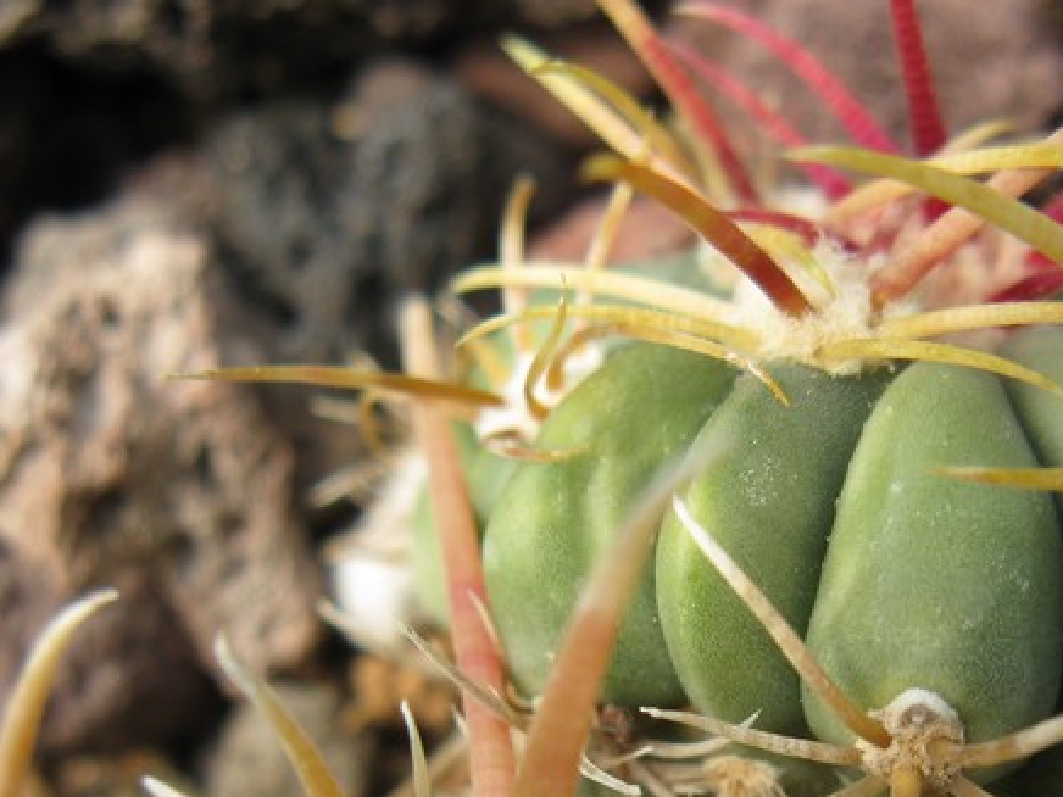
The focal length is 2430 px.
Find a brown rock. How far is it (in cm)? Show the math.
Position in the image: (108, 481)
Edge pixels: (93, 744), (127, 193)
Span in pixels = sqrt((127 - 93)^2 + (744 - 193)^2) = 552 px
Physical span ≈ 2.9 cm
Depth = focal length * physical span / span in pixels = 2430 * 2.9 / 552 = 12.8 cm
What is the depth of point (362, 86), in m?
0.14
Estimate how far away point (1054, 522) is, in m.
0.09
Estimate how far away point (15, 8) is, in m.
0.13
